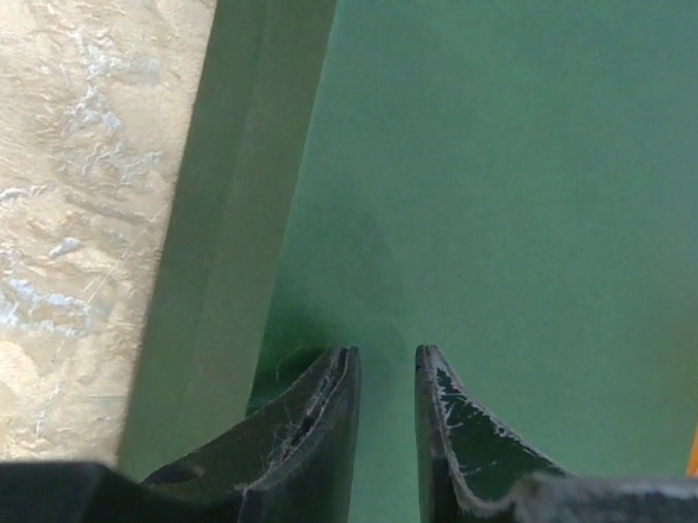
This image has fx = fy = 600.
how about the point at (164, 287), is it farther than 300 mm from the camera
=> No.
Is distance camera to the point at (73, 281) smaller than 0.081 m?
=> No.
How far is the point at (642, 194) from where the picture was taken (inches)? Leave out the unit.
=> 8.6
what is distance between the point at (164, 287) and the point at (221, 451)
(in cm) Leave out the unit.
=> 12.5
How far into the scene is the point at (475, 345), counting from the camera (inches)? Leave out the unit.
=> 7.1
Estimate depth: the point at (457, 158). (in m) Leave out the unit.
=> 0.165
